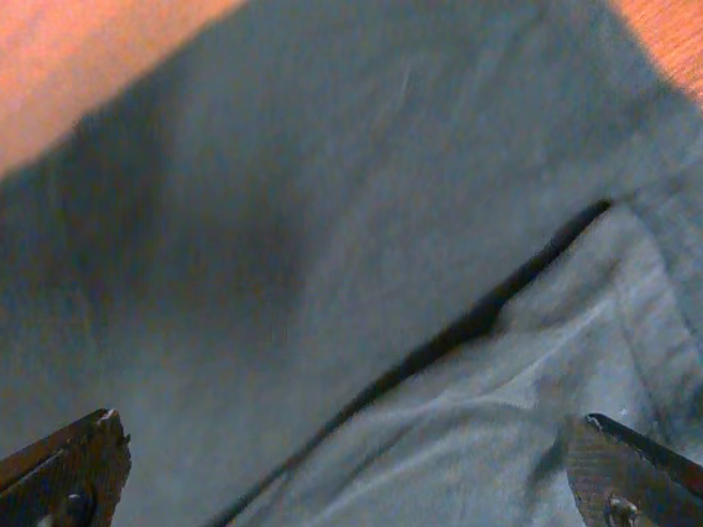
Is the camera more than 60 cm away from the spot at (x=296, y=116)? no
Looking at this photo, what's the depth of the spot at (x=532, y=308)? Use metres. 0.229 m
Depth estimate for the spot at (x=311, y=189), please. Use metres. 0.268 m
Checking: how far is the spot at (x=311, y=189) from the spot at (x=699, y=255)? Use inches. 7.6 in
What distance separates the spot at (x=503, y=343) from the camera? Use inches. 9.2 in
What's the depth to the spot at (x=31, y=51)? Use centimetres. 32.8 cm
